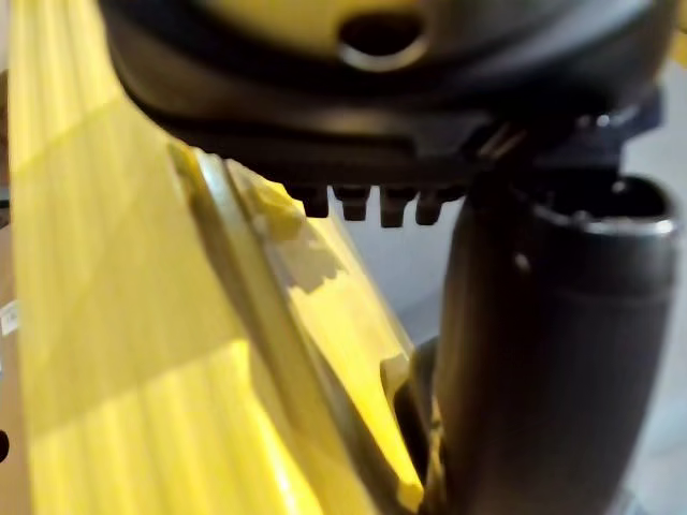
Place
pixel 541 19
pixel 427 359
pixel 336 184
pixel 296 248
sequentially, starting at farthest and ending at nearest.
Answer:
pixel 296 248
pixel 427 359
pixel 336 184
pixel 541 19

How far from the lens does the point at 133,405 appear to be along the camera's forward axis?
0.251ft

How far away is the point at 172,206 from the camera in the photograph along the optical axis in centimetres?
9.8

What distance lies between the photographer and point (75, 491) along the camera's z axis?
8.0cm

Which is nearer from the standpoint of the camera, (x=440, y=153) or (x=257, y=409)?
(x=440, y=153)

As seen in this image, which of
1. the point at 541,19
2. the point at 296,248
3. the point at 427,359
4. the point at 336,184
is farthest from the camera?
the point at 296,248

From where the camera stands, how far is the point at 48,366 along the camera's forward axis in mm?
92

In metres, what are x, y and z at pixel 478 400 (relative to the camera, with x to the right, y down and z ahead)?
(0.022, 0.022, 0.057)

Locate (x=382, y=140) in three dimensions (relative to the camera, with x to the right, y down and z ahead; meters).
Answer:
(0.004, -0.021, 0.049)

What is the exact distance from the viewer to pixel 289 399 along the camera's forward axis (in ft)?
0.262

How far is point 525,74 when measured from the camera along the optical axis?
0.138 ft

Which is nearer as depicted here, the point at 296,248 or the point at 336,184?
the point at 336,184

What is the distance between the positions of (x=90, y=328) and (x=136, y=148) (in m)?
0.061

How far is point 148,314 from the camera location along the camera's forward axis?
8.7 centimetres

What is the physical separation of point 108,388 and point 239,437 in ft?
0.128

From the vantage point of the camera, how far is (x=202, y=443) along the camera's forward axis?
2.97 inches

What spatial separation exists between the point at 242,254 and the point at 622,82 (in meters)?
0.084

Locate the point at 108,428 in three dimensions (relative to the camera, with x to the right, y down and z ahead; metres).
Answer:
(-0.060, 0.037, 0.077)

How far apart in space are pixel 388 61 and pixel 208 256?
0.067 metres

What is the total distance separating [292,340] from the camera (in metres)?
0.082

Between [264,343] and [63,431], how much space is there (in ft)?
0.197

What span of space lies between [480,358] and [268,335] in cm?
5.0

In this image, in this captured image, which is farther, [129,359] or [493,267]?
[129,359]
